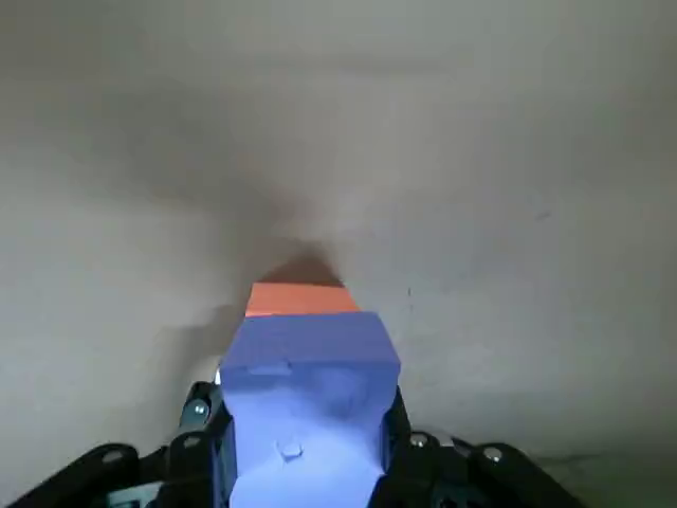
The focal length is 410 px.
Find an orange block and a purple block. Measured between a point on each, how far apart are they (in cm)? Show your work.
Orange block: at (298, 300), depth ≈ 22.7 cm
Purple block: at (308, 402), depth ≈ 13.0 cm
Difference across the image ≈ 2.5 cm
Depth difference = 22.7 - 13.0 = 9.7 cm
Straight-line distance = sqrt(difference across the image^2 + depth difference^2) = sqrt(2.5^2 + 9.7^2) = 10.0 cm
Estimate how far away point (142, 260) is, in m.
0.25
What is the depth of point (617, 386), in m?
0.31
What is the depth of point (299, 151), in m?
0.25
